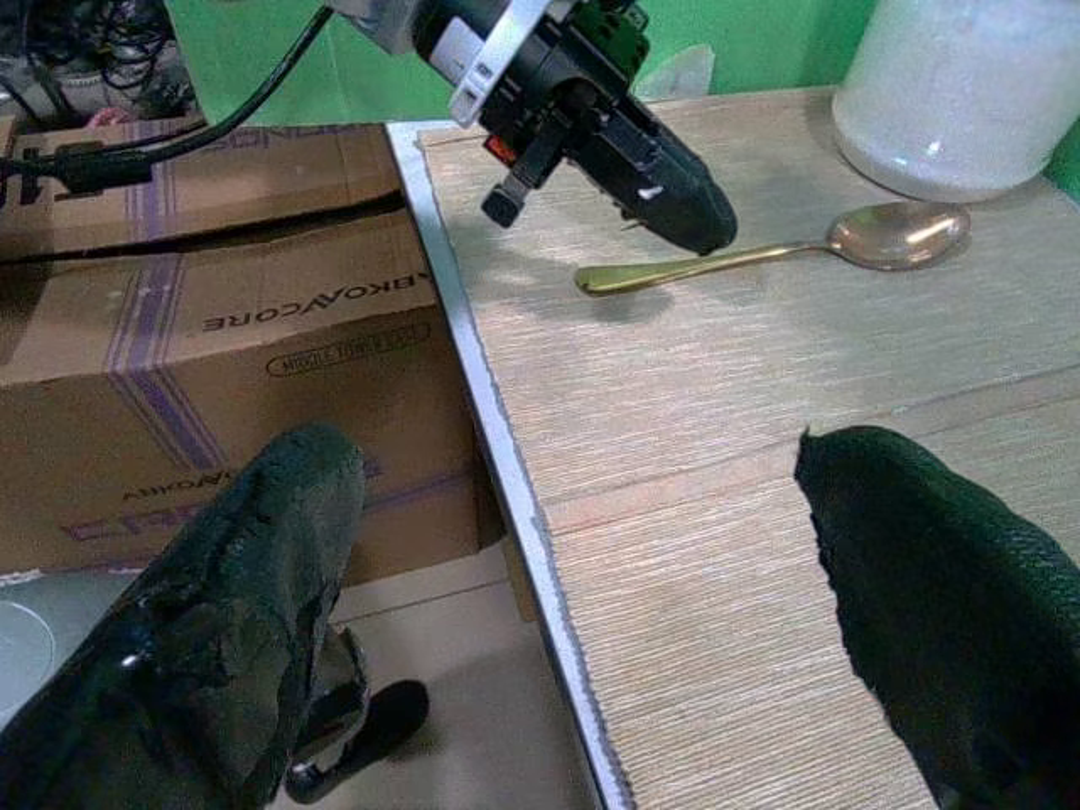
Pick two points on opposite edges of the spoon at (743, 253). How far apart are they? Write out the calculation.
Actual span: about 19.2 cm
Edge pixels: (578, 272), (969, 228)
Apparent span = sqrt((969 - 578)^2 + (272 - 228)^2) = 393 px
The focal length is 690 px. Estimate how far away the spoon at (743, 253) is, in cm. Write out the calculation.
Depth = focal length * actual span / apparent span = 690 * 19.2 / 393 = 33.7 cm
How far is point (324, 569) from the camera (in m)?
0.085
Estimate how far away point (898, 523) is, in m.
0.076
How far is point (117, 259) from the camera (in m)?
0.599
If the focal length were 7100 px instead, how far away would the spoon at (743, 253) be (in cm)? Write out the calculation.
Depth = focal length * actual span / apparent span = 7100 * 19.2 / 393 = 346.9 cm
